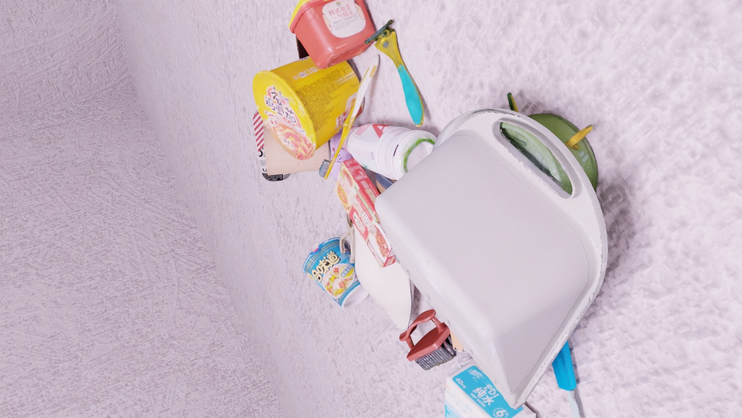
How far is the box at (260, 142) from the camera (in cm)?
108.1
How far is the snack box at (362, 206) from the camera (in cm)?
77.8
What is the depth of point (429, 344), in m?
0.746
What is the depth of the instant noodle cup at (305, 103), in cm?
76.4
